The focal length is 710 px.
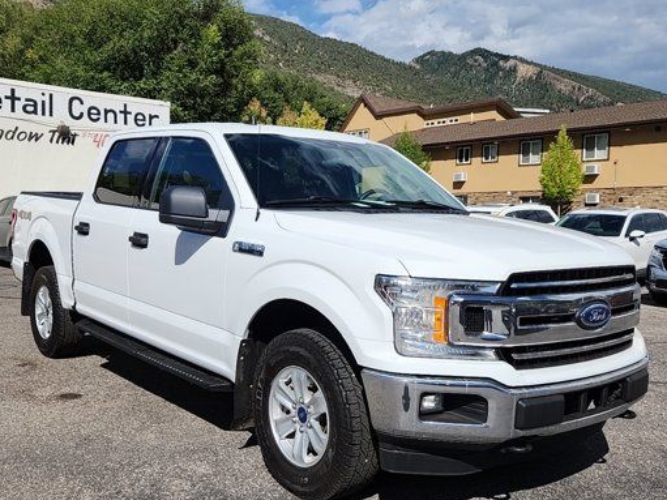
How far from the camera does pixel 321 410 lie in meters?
3.39

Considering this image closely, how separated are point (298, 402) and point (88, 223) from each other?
2.77 meters

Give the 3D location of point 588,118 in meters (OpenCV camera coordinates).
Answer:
(13.21, -6.84, 36.78)

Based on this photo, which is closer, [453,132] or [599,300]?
[599,300]

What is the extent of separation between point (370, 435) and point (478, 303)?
78 centimetres

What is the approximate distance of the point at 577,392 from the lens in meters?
3.25

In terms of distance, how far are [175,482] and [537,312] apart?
205cm

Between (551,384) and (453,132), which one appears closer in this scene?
(551,384)

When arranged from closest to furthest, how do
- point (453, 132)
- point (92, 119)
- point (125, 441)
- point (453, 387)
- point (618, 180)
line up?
point (453, 387)
point (125, 441)
point (92, 119)
point (618, 180)
point (453, 132)

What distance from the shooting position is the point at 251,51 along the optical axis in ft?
109

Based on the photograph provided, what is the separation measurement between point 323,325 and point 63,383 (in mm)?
2993

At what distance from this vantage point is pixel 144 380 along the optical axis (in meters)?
5.74

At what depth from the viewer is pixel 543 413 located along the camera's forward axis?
10.0 feet

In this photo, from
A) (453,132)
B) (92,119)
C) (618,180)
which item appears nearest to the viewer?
(92,119)

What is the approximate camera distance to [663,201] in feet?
109

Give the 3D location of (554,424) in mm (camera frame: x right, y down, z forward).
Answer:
(977, 775, 3111)

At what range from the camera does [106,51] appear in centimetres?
3179

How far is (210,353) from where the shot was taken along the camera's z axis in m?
4.13

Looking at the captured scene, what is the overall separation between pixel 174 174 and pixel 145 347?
1196 mm

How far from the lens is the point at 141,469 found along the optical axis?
3857 millimetres

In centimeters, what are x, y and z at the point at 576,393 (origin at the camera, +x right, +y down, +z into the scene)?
(112, 66, 325)

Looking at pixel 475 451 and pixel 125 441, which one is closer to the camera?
pixel 475 451

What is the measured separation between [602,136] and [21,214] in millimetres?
33620
